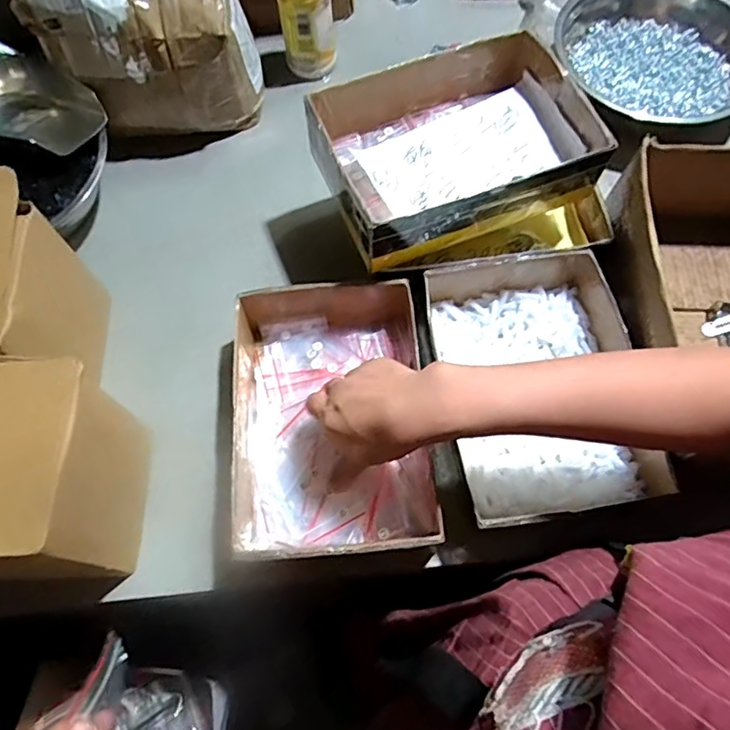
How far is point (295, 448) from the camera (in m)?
0.49
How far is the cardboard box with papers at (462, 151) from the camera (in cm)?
56.4
